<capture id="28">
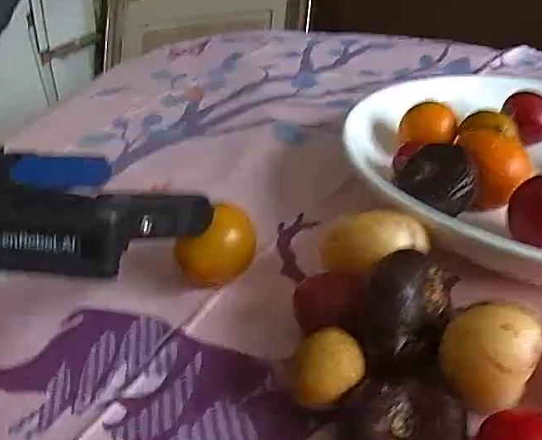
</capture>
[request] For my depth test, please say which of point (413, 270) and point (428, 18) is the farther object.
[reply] point (428, 18)
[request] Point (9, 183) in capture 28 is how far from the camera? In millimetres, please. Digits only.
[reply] 175
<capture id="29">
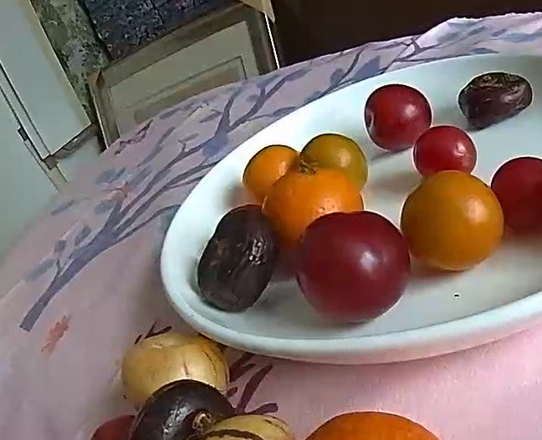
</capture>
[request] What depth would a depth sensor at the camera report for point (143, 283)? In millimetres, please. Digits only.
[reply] 311
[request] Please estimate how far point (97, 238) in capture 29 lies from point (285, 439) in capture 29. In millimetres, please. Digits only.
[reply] 338
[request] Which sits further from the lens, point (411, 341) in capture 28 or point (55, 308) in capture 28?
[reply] point (55, 308) in capture 28
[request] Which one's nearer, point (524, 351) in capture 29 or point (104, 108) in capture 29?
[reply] point (524, 351) in capture 29
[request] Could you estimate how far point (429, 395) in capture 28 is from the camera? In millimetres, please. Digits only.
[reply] 148
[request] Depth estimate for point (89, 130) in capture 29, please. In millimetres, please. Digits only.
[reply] 1584
